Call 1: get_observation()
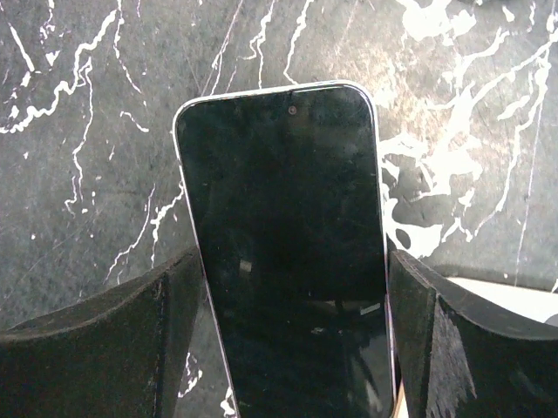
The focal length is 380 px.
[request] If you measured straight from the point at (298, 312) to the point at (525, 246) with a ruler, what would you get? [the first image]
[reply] 95 mm
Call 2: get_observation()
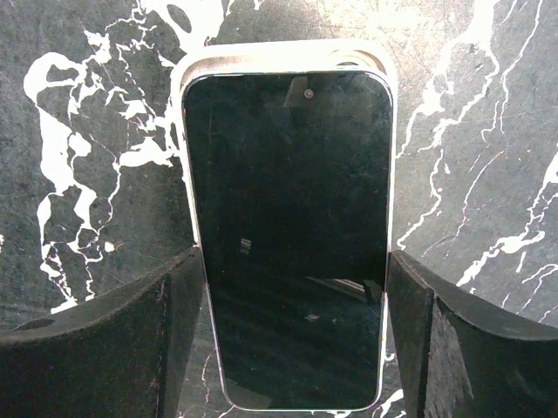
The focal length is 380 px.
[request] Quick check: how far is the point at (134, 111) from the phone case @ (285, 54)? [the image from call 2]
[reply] 59 mm
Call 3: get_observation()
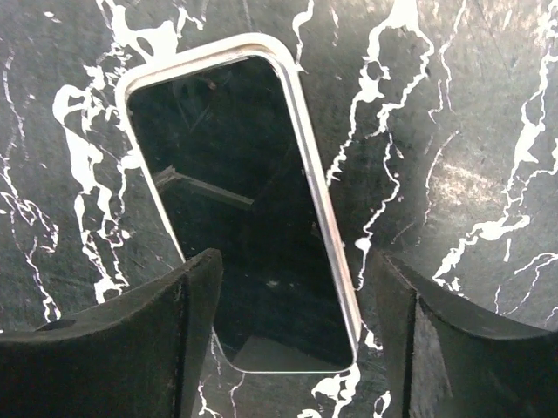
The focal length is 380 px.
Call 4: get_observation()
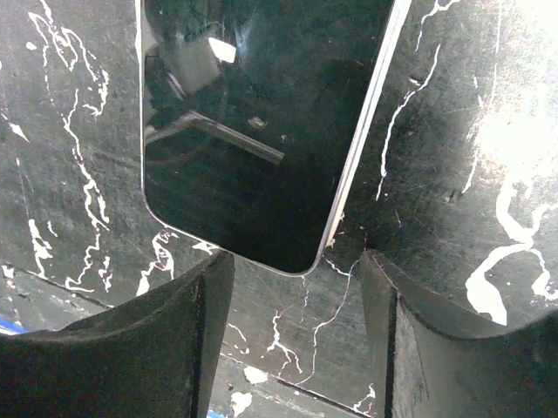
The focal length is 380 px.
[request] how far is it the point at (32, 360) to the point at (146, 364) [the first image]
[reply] 42 mm
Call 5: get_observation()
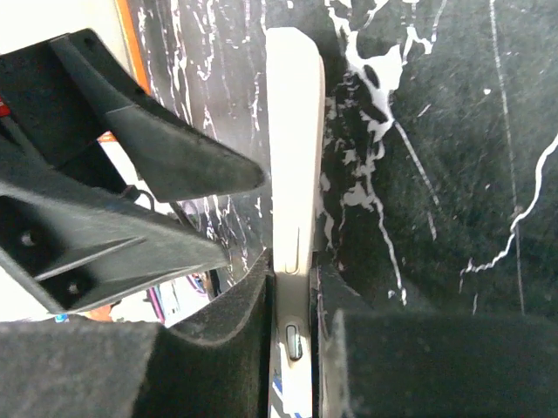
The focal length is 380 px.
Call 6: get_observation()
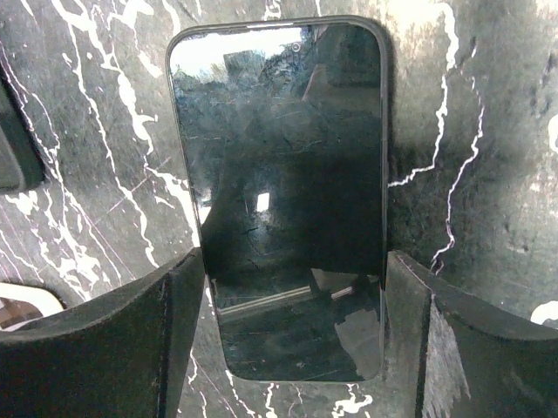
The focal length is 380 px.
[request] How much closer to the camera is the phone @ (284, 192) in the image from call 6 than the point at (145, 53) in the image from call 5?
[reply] 278 mm
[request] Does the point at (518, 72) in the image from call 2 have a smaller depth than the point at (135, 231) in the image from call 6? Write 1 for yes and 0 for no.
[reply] 1
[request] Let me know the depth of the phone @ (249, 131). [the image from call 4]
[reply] 115 mm
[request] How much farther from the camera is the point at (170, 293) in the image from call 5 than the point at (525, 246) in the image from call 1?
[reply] 801 mm
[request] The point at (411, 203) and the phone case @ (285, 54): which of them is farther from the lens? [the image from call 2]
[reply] the point at (411, 203)
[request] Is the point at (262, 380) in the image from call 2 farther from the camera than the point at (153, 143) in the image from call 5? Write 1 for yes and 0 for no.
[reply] 0
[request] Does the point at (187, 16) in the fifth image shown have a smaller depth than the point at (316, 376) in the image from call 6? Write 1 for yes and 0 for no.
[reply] 0
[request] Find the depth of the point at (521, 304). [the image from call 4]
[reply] 136 mm
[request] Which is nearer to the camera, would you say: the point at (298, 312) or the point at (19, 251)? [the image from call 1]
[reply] the point at (298, 312)
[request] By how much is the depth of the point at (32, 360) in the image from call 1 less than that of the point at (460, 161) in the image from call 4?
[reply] 58 mm
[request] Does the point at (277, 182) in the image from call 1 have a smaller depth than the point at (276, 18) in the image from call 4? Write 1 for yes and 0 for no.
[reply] 0
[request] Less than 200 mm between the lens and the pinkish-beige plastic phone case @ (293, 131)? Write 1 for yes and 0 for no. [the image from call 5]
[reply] 1
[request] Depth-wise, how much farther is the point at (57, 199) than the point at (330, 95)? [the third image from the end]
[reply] 93 mm
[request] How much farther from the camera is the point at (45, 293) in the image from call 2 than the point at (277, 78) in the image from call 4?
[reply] 69 mm
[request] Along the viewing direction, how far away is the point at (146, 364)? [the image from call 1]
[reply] 98 mm
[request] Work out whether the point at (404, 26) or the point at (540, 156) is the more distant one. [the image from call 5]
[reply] the point at (404, 26)
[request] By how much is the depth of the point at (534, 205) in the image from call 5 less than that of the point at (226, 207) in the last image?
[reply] 56 mm
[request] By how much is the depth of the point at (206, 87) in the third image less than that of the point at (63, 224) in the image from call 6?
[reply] 80 mm
